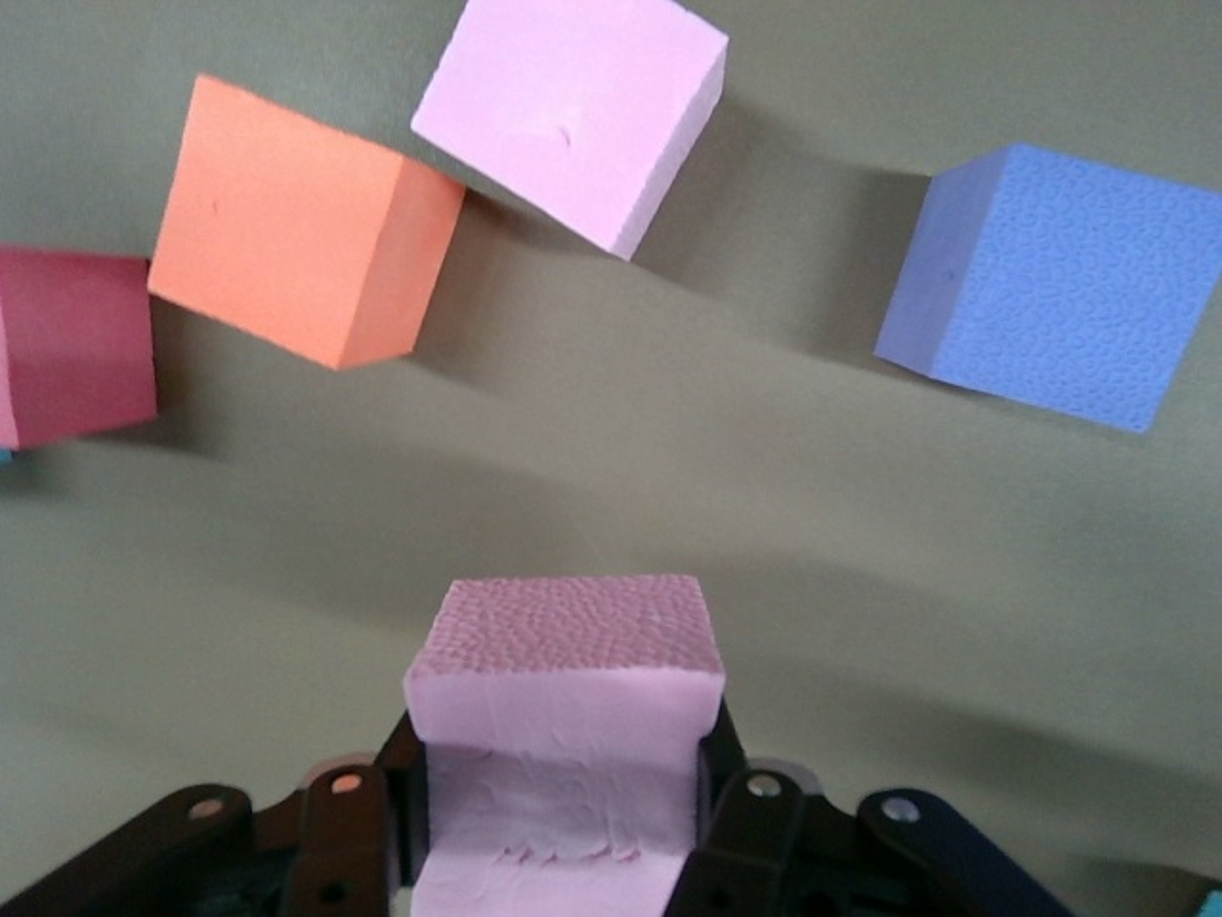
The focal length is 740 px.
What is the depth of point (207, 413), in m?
0.28
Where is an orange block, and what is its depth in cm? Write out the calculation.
Location: (298, 220)
Edge pixels: (254, 336), (338, 131)
Apparent size = √((338 - 254)² + (336 - 131)²) = 222 px
Real size ≈ 6.1 cm
Distance from the camera = focal length × real size / apparent size = 740 × 6.1 / 222 = 20.3 cm
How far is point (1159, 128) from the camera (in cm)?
23.0
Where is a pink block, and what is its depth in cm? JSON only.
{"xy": [562, 660], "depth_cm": 13.0}
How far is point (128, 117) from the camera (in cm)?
25.9
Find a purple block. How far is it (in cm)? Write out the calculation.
Location: (1062, 285)
Edge pixels: (1023, 404), (1087, 160)
Apparent size = √((1087 - 1023)² + (404 - 160)²) = 252 px
Real size ≈ 6.2 cm
Distance from the camera = focal length × real size / apparent size = 740 × 6.2 / 252 = 18.2 cm
